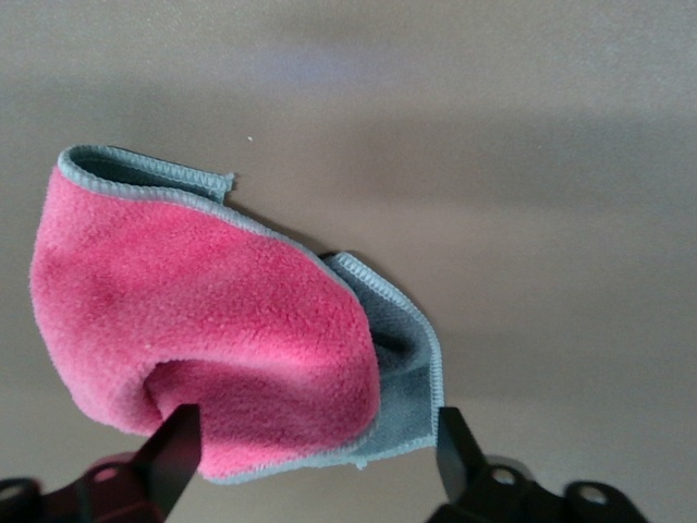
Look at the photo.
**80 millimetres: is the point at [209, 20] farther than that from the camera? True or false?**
True

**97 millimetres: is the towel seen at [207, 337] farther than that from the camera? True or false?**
True

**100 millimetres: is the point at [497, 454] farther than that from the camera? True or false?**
True

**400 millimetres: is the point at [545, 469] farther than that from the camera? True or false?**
False

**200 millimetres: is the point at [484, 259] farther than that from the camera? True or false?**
False

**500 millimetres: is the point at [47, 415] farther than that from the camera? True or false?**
False

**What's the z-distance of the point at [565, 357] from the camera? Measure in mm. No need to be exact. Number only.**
188

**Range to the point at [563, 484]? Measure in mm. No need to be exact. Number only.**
217

